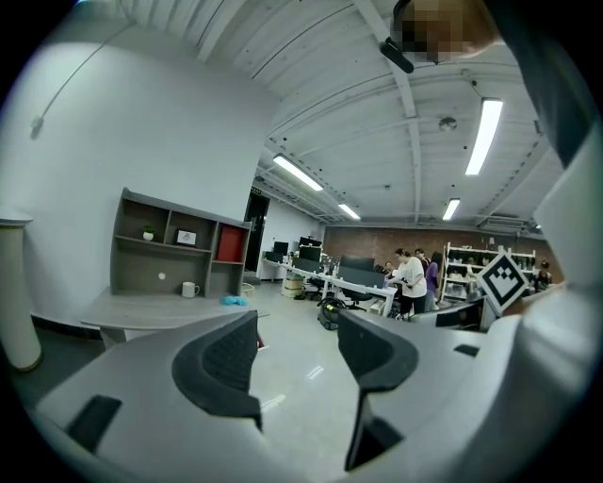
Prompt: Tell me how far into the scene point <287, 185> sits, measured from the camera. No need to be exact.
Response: about 3.4m

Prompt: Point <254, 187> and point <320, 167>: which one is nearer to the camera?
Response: point <320, 167>

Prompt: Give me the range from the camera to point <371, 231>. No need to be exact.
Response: about 5.0m

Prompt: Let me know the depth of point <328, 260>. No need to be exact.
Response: about 2.9m

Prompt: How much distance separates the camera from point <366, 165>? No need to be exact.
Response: about 2.4m

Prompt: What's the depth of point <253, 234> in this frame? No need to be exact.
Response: about 4.4m

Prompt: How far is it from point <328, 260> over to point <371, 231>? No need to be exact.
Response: about 3.0m

